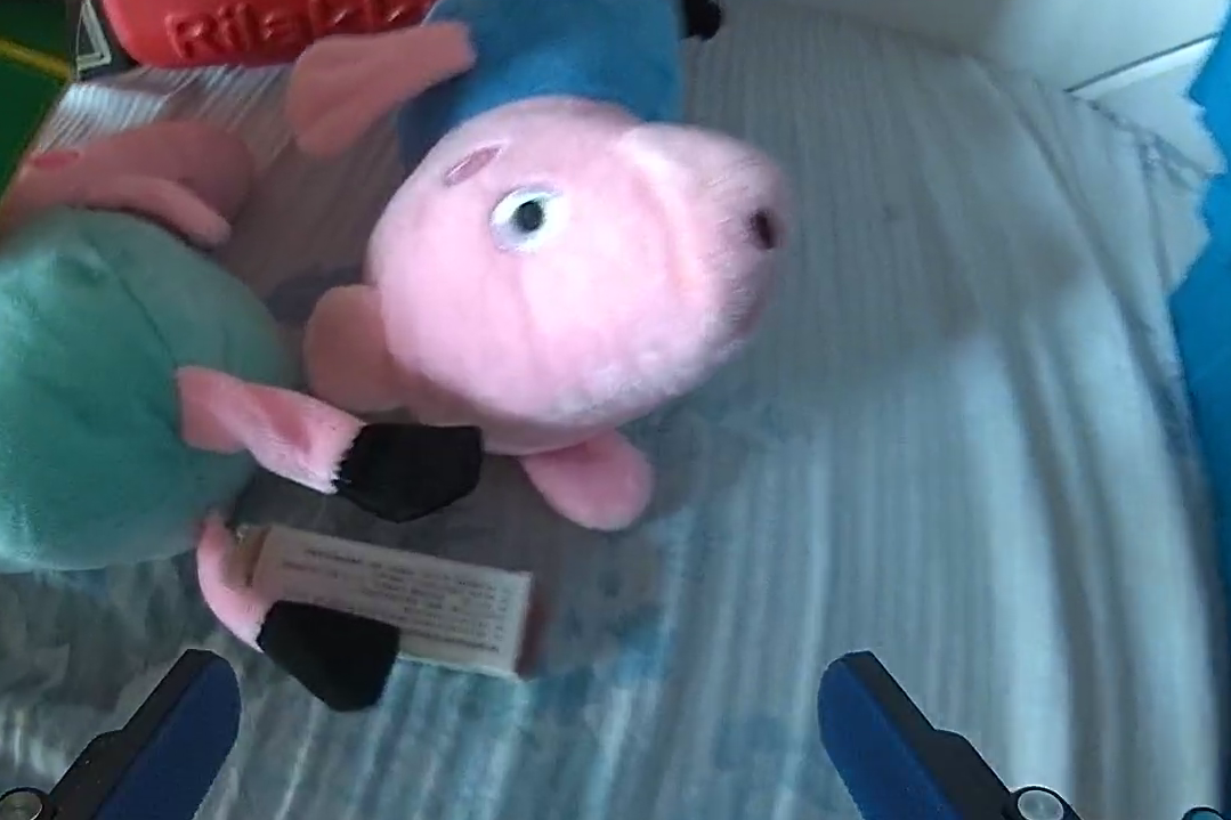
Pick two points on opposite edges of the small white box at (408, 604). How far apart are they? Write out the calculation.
Actual size ≈ 6.5 cm
Opposite edges: (252, 575), (527, 627)
Apparent size = √((527 - 252)² + (627 - 575)²) = 280 px
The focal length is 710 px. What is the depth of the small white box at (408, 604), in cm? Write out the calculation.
Depth = focal length · actual size / apparent size = 710 · 6.5 / 280 = 16.5 cm
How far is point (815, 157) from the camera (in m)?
0.266
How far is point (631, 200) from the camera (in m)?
0.122
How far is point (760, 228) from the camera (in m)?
0.119
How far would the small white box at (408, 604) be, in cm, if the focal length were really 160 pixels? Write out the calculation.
Depth = focal length · actual size / apparent size = 160 · 6.5 / 280 = 3.7 cm
